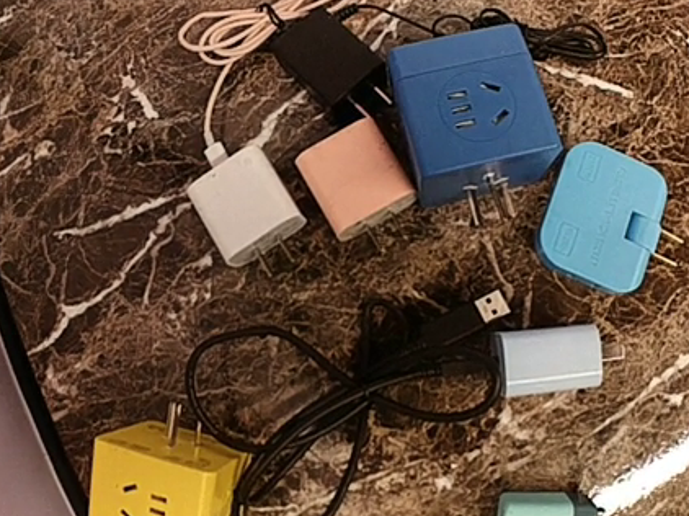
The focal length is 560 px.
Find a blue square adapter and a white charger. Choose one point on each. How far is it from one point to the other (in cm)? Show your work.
Blue square adapter: pixel (467, 90), depth ~ 21.0 cm
White charger: pixel (544, 360), depth ~ 21.7 cm
Gap across the image ~ 11.2 cm
Depth gap = 21.7 - 21.0 = 0.7 cm
Total distance = sqrt(gap across the image**2 + depth gap**2) = sqrt(11.2**2 + 0.7**2) = 11.2 cm
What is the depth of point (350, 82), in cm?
25.0
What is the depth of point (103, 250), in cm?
29.0
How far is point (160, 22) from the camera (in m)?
0.295
